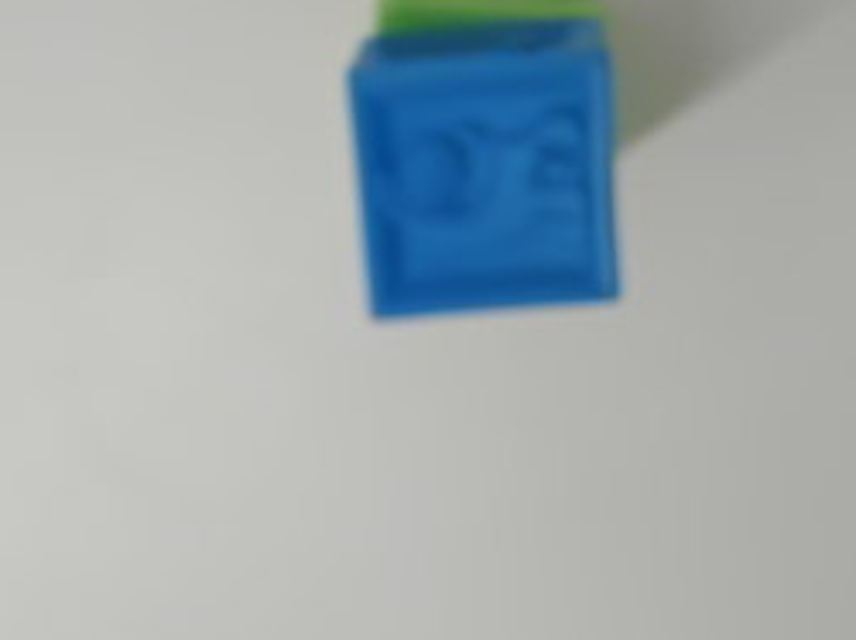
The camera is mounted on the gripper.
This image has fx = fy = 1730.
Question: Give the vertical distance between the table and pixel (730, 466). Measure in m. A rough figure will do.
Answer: Roughly 0.00 metres.

